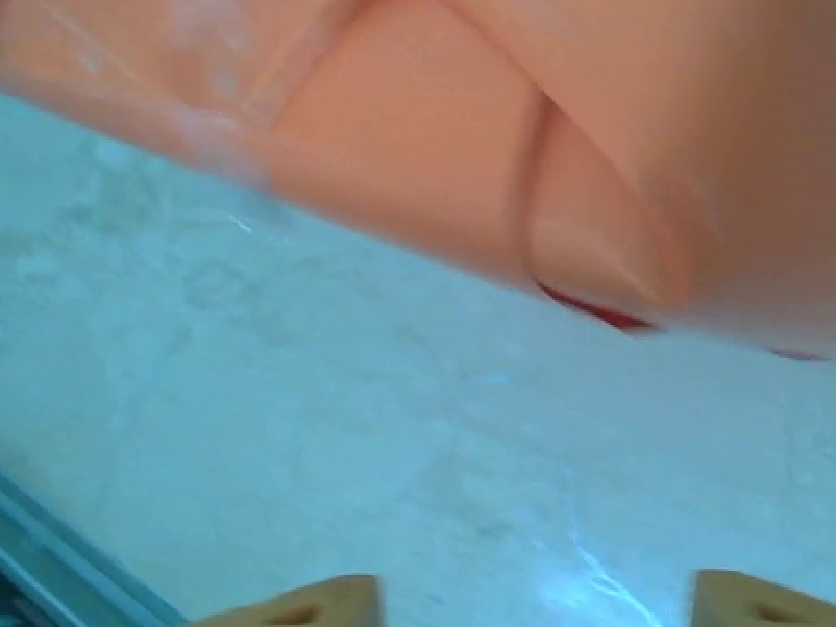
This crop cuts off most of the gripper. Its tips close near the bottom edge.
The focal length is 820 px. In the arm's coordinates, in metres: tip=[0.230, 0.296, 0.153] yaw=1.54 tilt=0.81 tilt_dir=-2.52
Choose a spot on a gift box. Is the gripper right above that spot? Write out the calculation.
Gift box: at (647, 71)
Spot straight below the gripper: (831, 515)
Gap right in the image ≈ 0.025 m (measured in the arm's xy plane; from this camera angle, the point appears left of the landing spot)
Gap up in the image ≈ 0.050 m
Image right, in the arm's axes = (cos(yaw), sin(yaw)) = (cos(1.54), sin(1.54)) = (0.031, 1.000)
Image up, in the arm's axes = (-sin(yaw), cos(yaw)) = (-1.000, 0.031)
Move = gap right × image right + gap up × image up = 0.025 × (0.031, 1.000) + 0.050 × (-1.000, 0.031) = (-0.049, 0.027) m
Target = tip + move = (0.230, 0.296) + (-0.049, 0.027) = (0.181, 0.323) m
Distance to move = √((-0.049)² + 0.027²) = 0.056 m
Lined up (within 0.02 m)? 0.056 ≥ 0.02, so no
